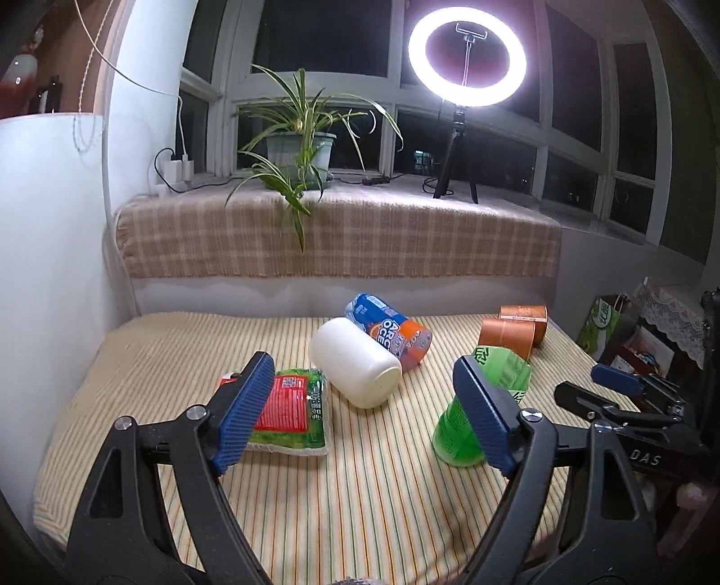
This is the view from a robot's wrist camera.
(1) closer one? point x=339, y=145 / point x=393, y=205
1. point x=339, y=145
2. point x=393, y=205
Solution: 2
(2) Along the viewing direction, how far away is point x=371, y=497?
1. 19.3 centimetres
2. 51.9 centimetres
3. 11.7 centimetres
4. 31.6 centimetres
Solution: 1
(3) Can you tell if point x=314, y=153 is closer to the camera than point x=488, y=416?
1. Yes
2. No
Solution: 2
(4) What's the z-distance of point x=560, y=270 from the camera?
1. 95.3 centimetres
2. 55.3 centimetres
Solution: 2
(5) So how far away from us is point x=498, y=195 in this picture?
1. 123.1 centimetres
2. 22.7 centimetres
3. 39.8 centimetres
4. 70.0 centimetres
Solution: 1
(6) how far is point x=488, y=416 from point x=393, y=205 in real life
1. 16.7 centimetres
2. 25.6 centimetres
3. 39.2 centimetres
4. 60.0 centimetres
Solution: 3
(7) How far apart are point x=339, y=145 and point x=560, y=270 in real space, point to point?
1. 95.5 centimetres
2. 24.2 centimetres
3. 48.1 centimetres
Solution: 1
